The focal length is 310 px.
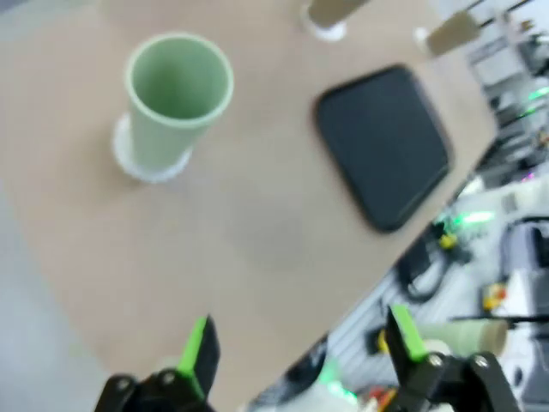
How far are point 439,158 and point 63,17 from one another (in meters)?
0.76

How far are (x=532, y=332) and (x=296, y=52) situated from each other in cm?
151.5

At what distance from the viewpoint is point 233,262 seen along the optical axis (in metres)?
0.39

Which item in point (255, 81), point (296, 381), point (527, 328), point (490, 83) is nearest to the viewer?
point (255, 81)

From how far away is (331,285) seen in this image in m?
0.45

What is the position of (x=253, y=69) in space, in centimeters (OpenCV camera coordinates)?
(-3.3, -21.5, 44.2)

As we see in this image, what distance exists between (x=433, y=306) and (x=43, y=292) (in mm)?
873

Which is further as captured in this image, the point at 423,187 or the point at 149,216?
the point at 423,187

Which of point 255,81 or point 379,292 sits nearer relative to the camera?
point 255,81

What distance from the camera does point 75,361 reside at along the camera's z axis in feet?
0.94

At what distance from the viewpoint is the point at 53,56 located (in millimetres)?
311

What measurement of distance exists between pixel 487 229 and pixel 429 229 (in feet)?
0.87

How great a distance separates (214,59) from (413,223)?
0.46 metres

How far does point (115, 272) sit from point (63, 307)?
7.8cm

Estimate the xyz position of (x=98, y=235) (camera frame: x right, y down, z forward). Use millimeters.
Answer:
(-204, 28, 321)

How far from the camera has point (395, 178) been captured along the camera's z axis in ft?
1.77

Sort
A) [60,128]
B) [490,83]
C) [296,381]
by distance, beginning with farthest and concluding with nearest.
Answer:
[490,83] > [296,381] > [60,128]

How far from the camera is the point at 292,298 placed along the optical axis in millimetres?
419

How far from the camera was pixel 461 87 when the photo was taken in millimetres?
739

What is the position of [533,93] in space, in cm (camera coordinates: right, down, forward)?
(199.0, -90.3, 167.2)

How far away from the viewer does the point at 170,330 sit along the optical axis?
34.0cm

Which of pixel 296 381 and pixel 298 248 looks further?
pixel 296 381

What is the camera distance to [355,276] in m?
0.47
